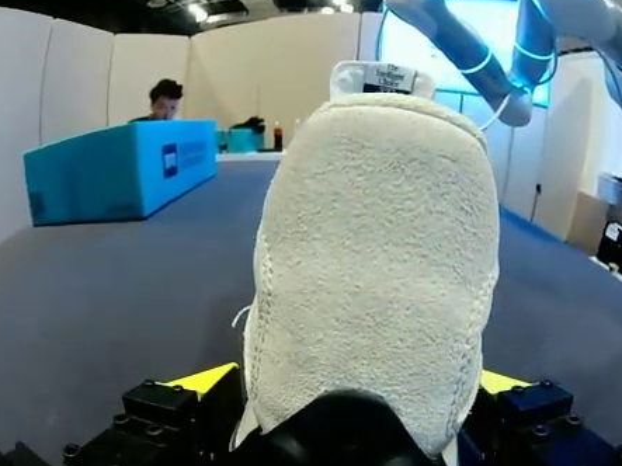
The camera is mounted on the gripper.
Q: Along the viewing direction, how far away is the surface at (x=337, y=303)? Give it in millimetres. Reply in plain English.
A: Somewhere near 61 mm.
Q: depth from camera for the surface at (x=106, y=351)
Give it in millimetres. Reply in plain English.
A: Its depth is about 144 mm.
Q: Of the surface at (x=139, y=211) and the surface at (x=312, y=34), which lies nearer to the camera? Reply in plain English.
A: The surface at (x=139, y=211) sits closer.
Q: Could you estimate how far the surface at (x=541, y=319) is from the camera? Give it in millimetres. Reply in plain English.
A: I'd say 174 mm.
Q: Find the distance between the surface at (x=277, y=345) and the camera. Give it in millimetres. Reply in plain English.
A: About 63 mm from the camera.
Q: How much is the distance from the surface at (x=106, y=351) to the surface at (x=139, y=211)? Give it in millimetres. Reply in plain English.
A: It's about 283 mm.
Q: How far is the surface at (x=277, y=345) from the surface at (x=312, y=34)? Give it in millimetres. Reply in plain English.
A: 2555 mm
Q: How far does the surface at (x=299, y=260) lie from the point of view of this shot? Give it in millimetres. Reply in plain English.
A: Roughly 65 mm.
